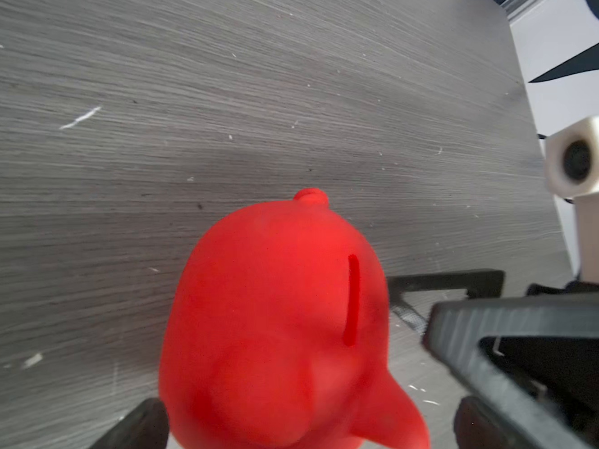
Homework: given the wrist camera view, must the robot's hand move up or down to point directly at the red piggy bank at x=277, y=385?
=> Up.
